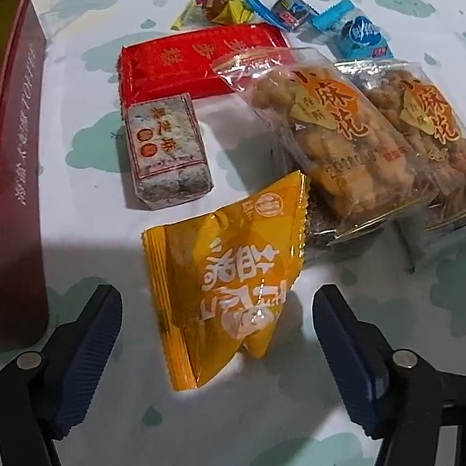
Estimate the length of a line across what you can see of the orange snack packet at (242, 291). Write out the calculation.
Physical span ≈ 5.2 cm
Edge pixels: (211, 212), (266, 351)
Apparent span = sqrt((266 - 211)^2 + (351 - 212)^2) = 149 px
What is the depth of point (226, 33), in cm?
20.2
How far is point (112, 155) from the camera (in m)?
0.17
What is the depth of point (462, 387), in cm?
6.2
